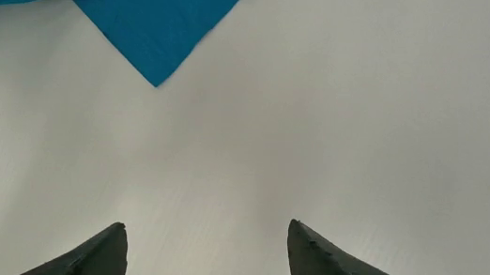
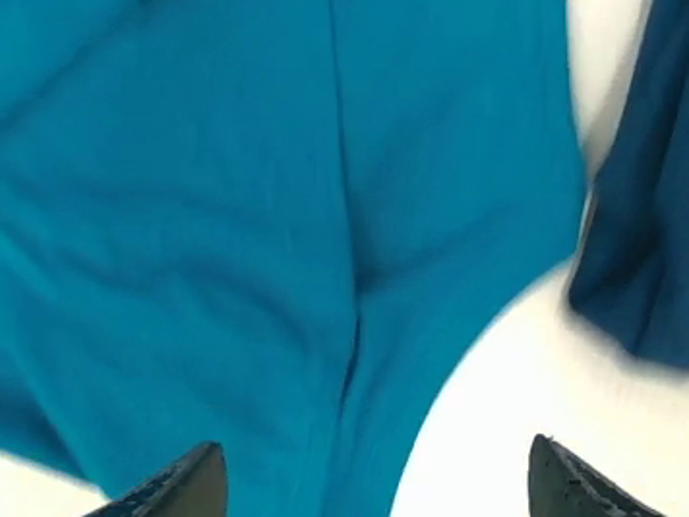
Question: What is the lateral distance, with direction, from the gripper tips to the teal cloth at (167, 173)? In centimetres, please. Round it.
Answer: left 8

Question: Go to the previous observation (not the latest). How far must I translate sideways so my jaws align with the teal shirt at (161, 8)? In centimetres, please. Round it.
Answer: left 5

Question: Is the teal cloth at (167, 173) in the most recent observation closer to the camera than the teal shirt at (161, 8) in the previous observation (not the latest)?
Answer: Yes

